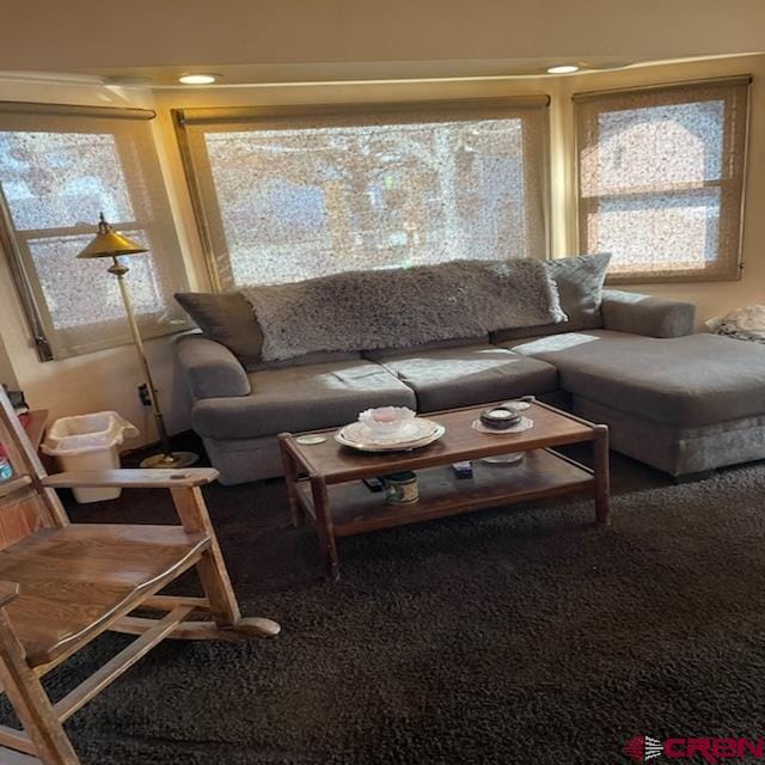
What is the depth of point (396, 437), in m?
1.921
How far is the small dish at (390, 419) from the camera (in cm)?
197.4
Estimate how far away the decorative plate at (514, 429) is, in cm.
201.6
